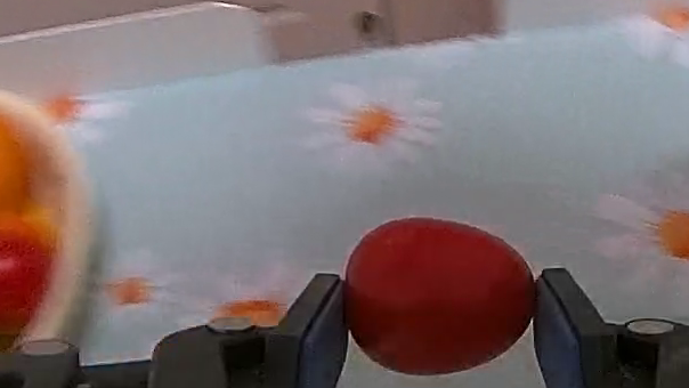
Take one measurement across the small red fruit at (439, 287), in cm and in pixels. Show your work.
True span ≈ 2.7 cm
Edge pixels: (439, 220), (439, 374)
Span in the image = 374 − 220 = 154 px
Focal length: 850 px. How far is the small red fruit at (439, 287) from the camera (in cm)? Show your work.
Distance from the camera = focal length × true span / span in the image = 850 × 2.7 / 154 = 14.9 cm
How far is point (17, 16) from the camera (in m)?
1.267
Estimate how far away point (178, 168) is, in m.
0.325
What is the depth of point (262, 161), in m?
0.326
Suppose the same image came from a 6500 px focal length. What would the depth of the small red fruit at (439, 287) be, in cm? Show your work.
Distance from the camera = focal length × true span / span in the image = 6500 × 2.7 / 154 = 114.0 cm
